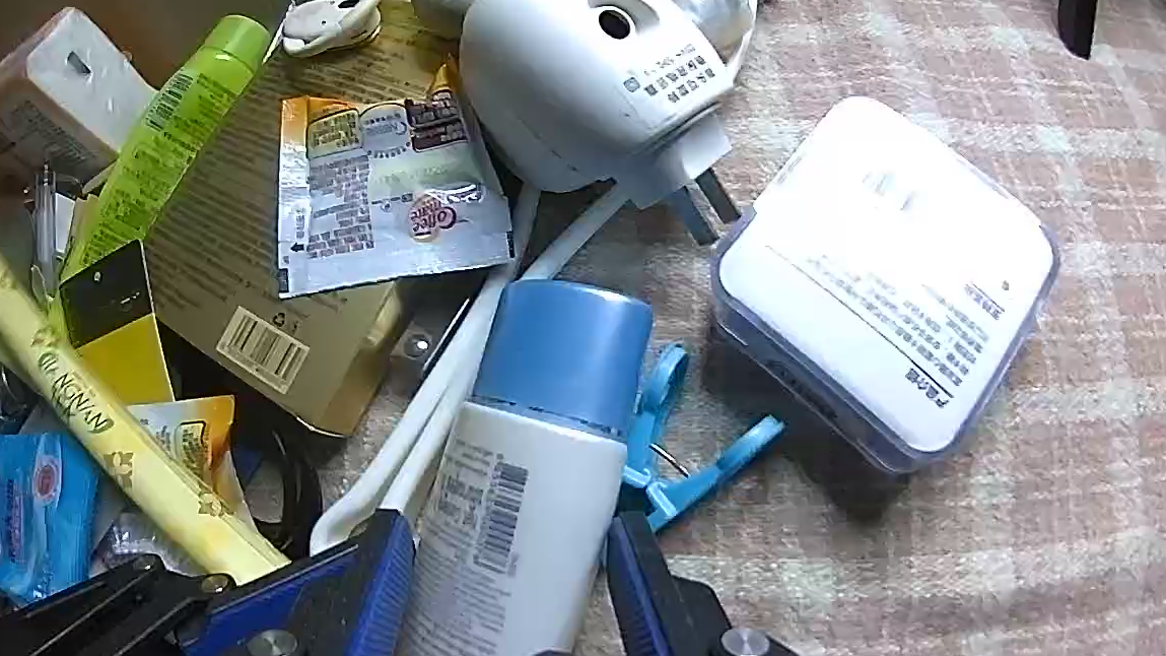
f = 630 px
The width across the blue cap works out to 0.03m.
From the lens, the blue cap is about 0.12m away.
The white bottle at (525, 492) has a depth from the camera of 0.11m.
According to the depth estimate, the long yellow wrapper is 0.15m from the camera.
